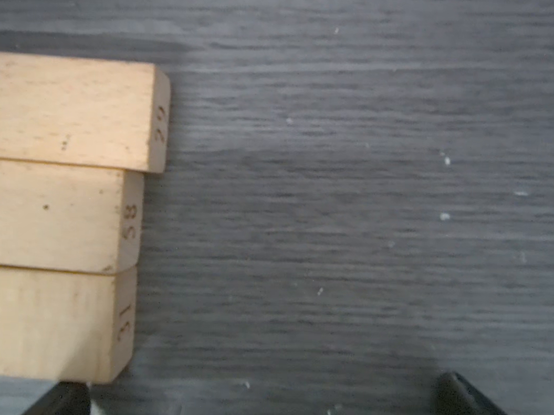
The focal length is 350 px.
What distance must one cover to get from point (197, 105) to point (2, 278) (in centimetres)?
6.2

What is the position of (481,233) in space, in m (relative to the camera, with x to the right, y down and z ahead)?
(0.055, 0.006, 0.098)

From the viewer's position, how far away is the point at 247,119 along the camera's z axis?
0.10 meters

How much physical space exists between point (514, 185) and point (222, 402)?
0.318 feet

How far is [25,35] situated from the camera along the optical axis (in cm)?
9.6

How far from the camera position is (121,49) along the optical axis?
9.6 cm

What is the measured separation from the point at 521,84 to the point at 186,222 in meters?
0.10

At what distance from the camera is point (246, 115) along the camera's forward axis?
0.317 ft

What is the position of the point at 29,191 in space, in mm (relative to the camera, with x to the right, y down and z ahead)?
(-60, -4, 83)

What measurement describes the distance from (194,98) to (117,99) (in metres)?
0.02

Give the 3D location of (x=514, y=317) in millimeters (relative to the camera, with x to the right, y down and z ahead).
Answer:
(64, 27, 98)

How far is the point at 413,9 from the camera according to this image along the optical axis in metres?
0.10

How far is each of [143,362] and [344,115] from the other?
8.5 cm

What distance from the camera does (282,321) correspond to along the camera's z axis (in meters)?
0.10

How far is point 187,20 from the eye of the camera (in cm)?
9.6

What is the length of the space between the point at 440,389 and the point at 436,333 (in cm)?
1.2

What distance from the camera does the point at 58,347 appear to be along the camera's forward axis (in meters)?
0.09

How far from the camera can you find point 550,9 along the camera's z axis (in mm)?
95
